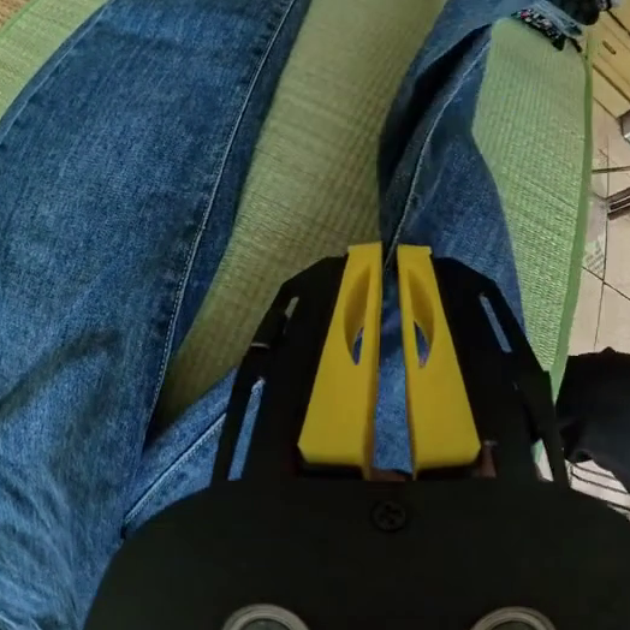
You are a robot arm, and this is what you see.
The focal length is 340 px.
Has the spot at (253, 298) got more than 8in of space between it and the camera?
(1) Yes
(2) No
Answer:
(1)
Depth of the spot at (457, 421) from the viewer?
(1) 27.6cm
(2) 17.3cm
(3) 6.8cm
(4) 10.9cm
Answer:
(3)
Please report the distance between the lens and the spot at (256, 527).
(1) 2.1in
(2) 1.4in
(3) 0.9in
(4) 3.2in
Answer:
(1)
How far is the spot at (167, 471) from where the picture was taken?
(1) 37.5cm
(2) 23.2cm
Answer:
(2)
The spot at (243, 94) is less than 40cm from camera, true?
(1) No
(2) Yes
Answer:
(2)
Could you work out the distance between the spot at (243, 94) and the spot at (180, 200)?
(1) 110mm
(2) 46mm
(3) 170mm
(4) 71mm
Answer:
(1)
